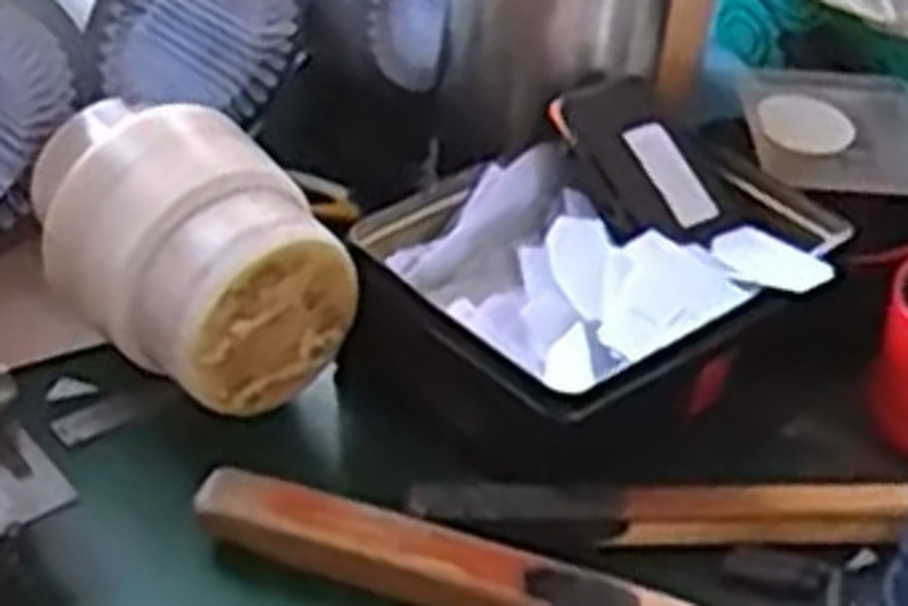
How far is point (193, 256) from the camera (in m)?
0.681
